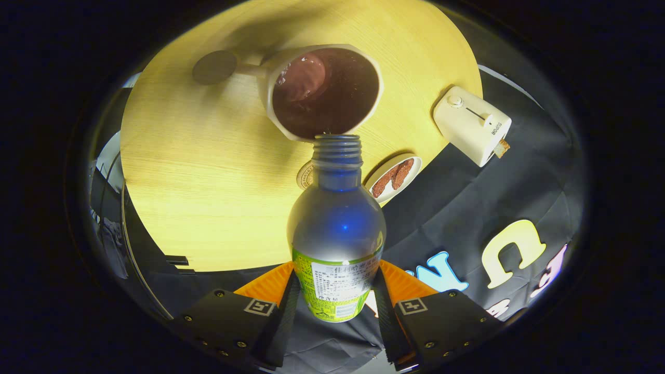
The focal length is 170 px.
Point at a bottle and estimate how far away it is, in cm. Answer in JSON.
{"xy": [335, 227], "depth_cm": 8.3}
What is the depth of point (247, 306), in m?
0.060
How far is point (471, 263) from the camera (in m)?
0.475
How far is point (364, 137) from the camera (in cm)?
29.9
